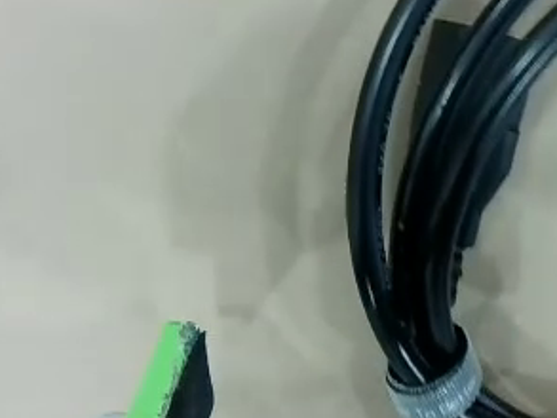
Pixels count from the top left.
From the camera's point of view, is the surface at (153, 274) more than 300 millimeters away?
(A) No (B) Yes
(A) No
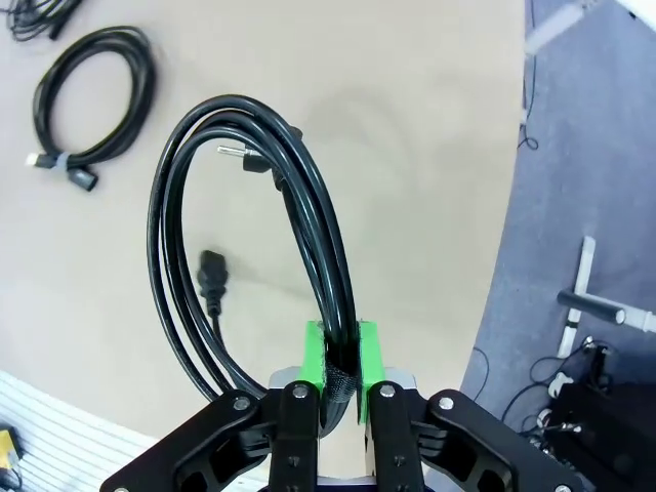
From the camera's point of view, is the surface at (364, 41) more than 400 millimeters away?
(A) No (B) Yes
(A) No
